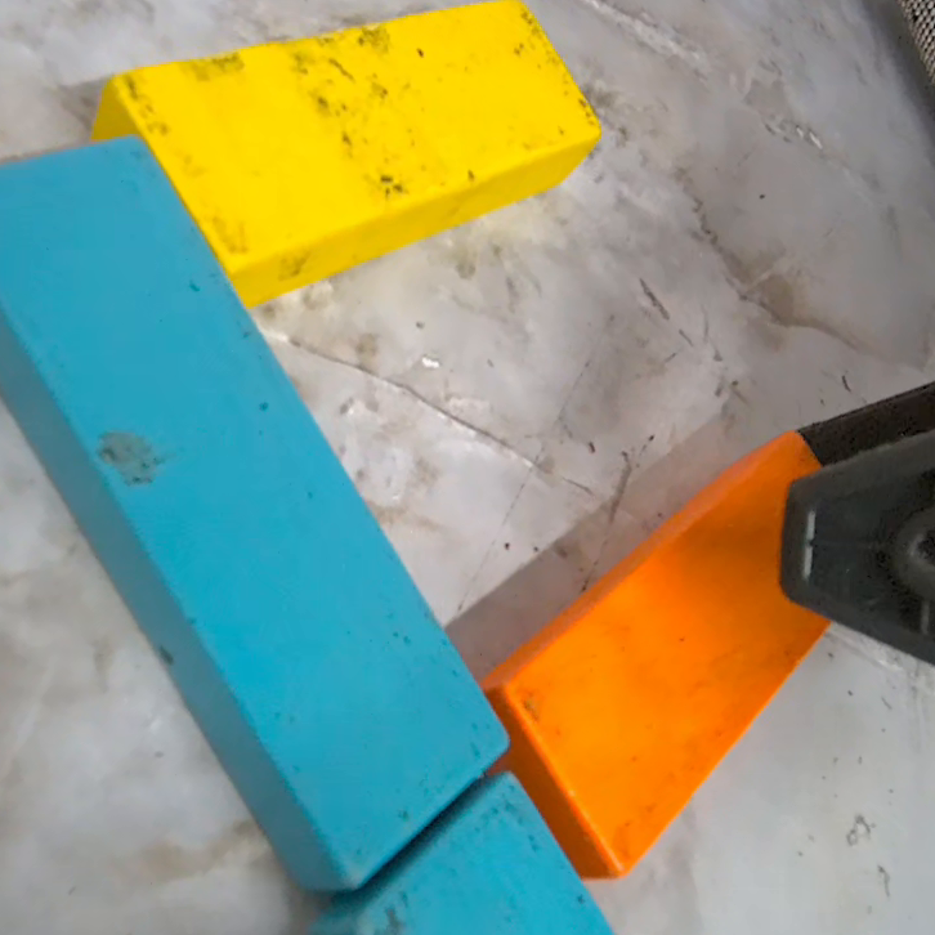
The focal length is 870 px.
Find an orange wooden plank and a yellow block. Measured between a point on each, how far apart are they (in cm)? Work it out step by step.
Orange wooden plank: at (649, 674), depth: about 12.2 cm
Yellow block: at (331, 147), depth: about 12.1 cm
Offset across the image: about 8.2 cm
Depth offset = 12.2 - 12.1 = 0.1 cm
Distance = sqrt(offset across the image^2 + depth offset^2) = sqrt(8.2^2 + 0.1^2) = 8.2 cm
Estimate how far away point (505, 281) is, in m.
0.153
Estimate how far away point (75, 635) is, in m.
0.101
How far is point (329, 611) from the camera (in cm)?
10.1
